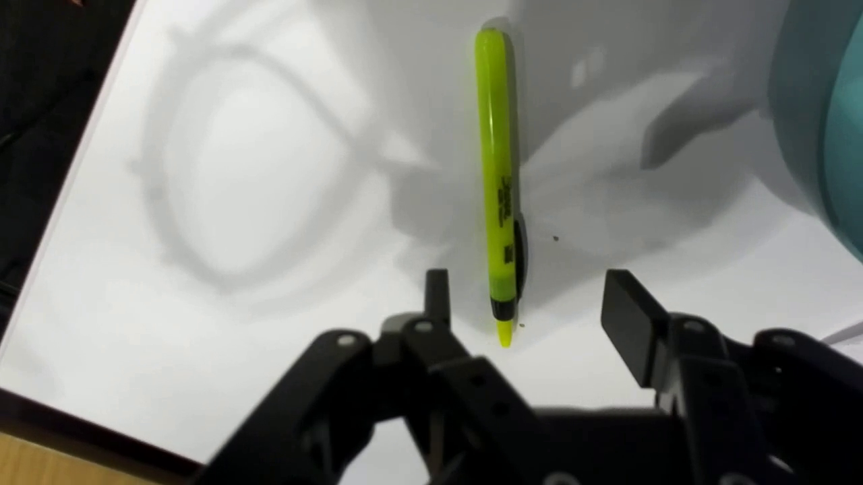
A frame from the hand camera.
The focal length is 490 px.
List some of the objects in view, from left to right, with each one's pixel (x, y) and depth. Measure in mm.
- yellow highlighter: [491, 70], 181 mm
- teal bowl: [816, 90], 145 mm

